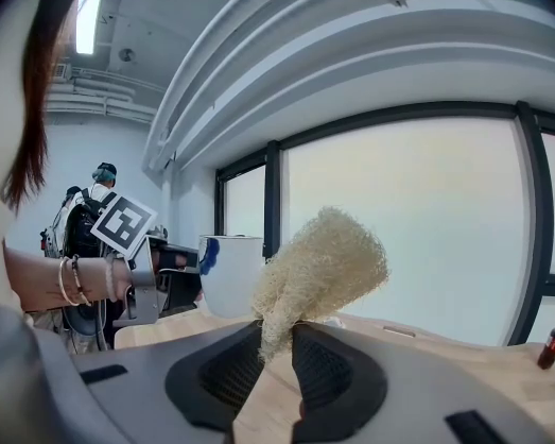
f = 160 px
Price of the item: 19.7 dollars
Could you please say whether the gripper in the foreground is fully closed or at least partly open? The gripper is partly open, with its jaws around a pale, fibrous object.
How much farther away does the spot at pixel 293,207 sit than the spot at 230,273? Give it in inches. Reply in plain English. The range offset of the spot at pixel 293,207 beyond the spot at 230,273 is 42.3 inches.
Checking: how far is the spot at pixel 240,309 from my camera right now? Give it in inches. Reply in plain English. In camera coordinates, the spot at pixel 240,309 has a depth of 6.3 inches.
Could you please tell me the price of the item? The price of the item is 19.7 dollars.
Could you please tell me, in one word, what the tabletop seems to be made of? Wood
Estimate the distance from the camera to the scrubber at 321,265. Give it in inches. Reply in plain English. The camera depth at the scrubber at 321,265 is 3.7 inches.
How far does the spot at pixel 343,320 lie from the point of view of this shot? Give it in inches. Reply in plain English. The spot at pixel 343,320 is at a depth of 20.5 inches.
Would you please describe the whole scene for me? A gripper is in the foreground with a pale, fibrous, loofah-like object at its jaws, above a light wooden surface. On the left, an arm wearing bracelets is next to a metal device with a black-and-white square marker, and people wearing dark caps are in the background. The room has pale walls, exposed pipes along the ceiling and large, bright, dark-framed windows.
